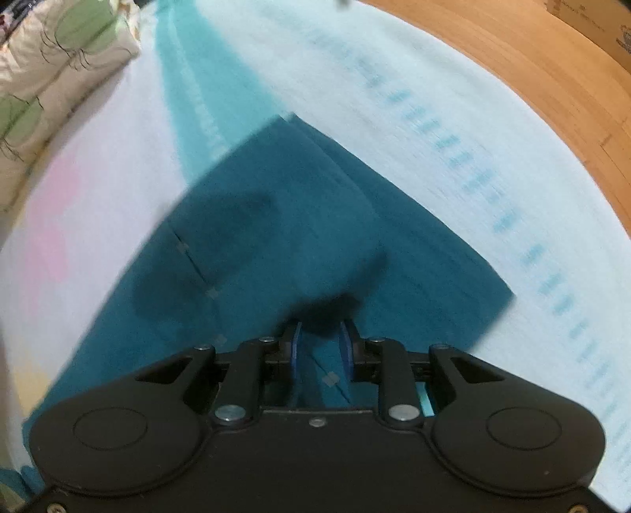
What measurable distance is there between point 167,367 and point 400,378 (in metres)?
0.068

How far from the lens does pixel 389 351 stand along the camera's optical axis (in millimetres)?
91

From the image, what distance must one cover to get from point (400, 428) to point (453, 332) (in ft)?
0.327

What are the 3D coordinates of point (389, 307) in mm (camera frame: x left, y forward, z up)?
(-33, 143, -20)

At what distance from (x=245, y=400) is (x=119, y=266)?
0.197m

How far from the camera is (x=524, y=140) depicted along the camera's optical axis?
6.09 inches

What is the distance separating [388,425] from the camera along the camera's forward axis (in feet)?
0.179

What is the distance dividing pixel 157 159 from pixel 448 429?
26.3 cm

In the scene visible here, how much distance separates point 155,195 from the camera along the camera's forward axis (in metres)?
0.201

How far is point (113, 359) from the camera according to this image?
6.08 inches

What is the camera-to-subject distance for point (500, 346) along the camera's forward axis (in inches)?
5.45

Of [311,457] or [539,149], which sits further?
[539,149]

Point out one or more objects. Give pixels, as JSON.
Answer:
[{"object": "leaf-patterned pillow", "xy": [47, 71]}, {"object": "pants", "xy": [276, 221]}, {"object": "wooden floor", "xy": [532, 79]}]

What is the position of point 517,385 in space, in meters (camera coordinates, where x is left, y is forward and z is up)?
(-0.051, 0.061, -0.031)

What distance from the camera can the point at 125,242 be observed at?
199 mm

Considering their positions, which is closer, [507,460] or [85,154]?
[507,460]

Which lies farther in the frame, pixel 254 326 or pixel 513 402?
pixel 254 326

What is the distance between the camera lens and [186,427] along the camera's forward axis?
0.050m
